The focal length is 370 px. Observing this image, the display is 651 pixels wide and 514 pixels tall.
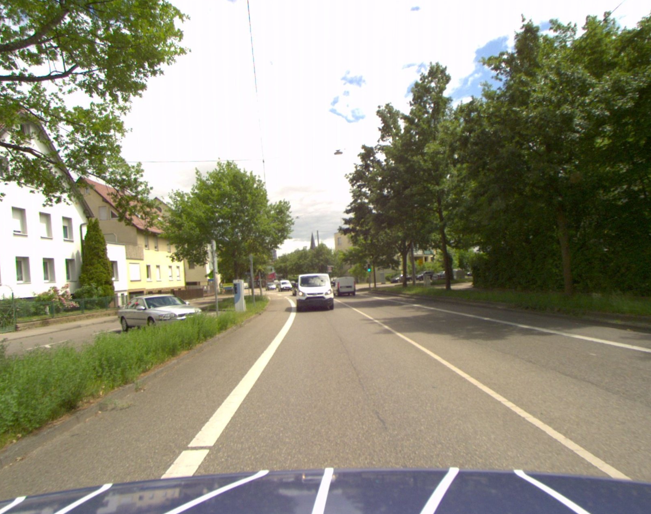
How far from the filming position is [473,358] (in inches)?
287

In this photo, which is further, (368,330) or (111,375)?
(368,330)

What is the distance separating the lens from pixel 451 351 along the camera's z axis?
819cm

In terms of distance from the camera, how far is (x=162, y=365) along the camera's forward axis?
6.91 m

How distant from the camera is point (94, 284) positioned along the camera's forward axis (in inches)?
1015

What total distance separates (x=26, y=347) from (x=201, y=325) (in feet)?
29.3

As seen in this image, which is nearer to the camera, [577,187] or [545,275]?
[577,187]

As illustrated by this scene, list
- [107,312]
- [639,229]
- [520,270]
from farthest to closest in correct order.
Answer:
[107,312], [520,270], [639,229]

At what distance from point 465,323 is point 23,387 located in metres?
11.9

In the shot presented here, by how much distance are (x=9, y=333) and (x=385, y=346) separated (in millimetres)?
19101

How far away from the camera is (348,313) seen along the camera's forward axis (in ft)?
59.8

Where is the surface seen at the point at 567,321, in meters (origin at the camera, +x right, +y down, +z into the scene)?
(7.37, 1.97, 11.05)

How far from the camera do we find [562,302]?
12.8 meters

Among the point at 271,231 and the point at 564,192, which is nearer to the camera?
the point at 564,192

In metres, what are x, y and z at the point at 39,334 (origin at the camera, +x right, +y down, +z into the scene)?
(-13.80, 3.76, 17.77)

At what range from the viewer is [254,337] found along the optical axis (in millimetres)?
11233

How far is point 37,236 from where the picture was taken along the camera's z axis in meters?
23.5

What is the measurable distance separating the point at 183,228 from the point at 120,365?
24537mm

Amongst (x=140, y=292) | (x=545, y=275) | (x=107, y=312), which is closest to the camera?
(x=545, y=275)

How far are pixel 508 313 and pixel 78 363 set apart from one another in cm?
1378

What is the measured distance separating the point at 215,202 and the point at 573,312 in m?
23.2

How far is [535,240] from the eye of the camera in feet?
66.9

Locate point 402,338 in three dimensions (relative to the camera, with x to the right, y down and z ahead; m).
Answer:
(2.14, 2.29, 10.14)
